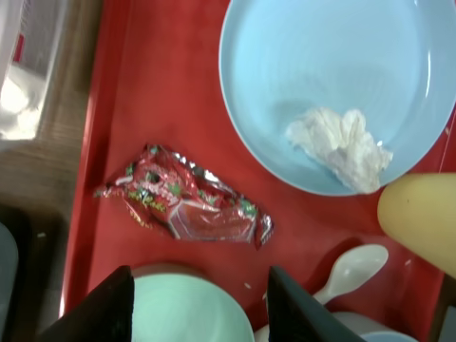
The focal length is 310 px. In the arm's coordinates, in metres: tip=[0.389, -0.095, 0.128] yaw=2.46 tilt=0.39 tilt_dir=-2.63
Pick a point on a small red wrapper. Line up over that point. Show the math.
Small red wrapper: at (181, 203)
Going straight down, the gripper lands at: (175, 206)
Offset right in the picture: about 0.005 m
Offset up in the picture: about 0.002 m
Picture right, in the arm's axes = (cos(yaw), sin(yaw)) = (cos(2.46), sin(2.46)) = (-0.777, 0.630)
Picture up, in the arm's axes = (-sin(yaw), cos(yaw)) = (-0.630, -0.777)
Move = offset right * picture right + offset up * picture up = 0.005 * (-0.777, 0.630) + 0.002 * (-0.630, -0.777) = (-0.005, 0.002) m
Goal = tip + move = (0.389, -0.095) + (-0.005, 0.002) = (0.384, -0.093) m
Length of the move = sqrt((-0.005)^2 + 0.002^2) = 0.005 m
Lined up already (within 0.02 m)? 0.005 < 0.02, so yes
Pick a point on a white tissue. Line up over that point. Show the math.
White tissue: at (332, 137)
Going straight down, the gripper lands at: (175, 206)
Offset right in the picture: about 0.103 m
Offset up in the picture: about 0.048 m
Picture right, in the arm's axes = (cos(yaw), sin(yaw)) = (cos(2.46), sin(2.46)) = (-0.777, 0.630)
Picture up, in the arm's axes = (-sin(yaw), cos(yaw)) = (-0.630, -0.777)
Move = offset right * picture right + offset up * picture up = 0.103 * (-0.777, 0.630) + 0.048 * (-0.630, -0.777) = (-0.110, 0.028) m
Goal = tip + move = (0.389, -0.095) + (-0.110, 0.028) = (0.279, -0.067) m
Length of the move = sqrt((-0.110)^2 + 0.028^2) = 0.114 m
Lined up already (within 0.02 m)? 0.114 >= 0.02, so no
